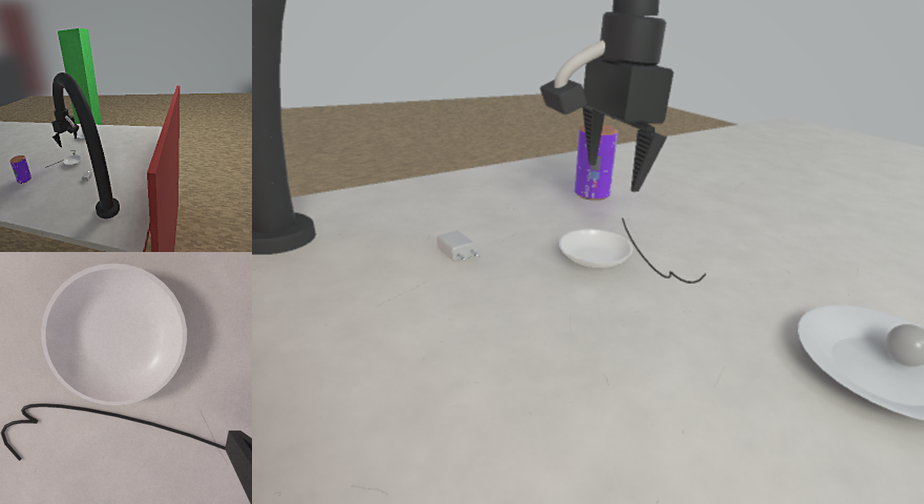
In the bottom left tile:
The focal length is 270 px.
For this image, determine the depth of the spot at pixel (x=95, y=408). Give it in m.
approx. 0.231 metres
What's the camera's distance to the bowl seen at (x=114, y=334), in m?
approx. 0.200 metres
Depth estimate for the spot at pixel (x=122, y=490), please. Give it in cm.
approx. 27.0 centimetres
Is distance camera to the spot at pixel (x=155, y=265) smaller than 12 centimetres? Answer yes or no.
no
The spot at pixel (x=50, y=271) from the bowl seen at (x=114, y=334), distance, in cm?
approx. 6.2 centimetres
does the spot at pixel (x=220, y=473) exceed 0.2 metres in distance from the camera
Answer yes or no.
yes
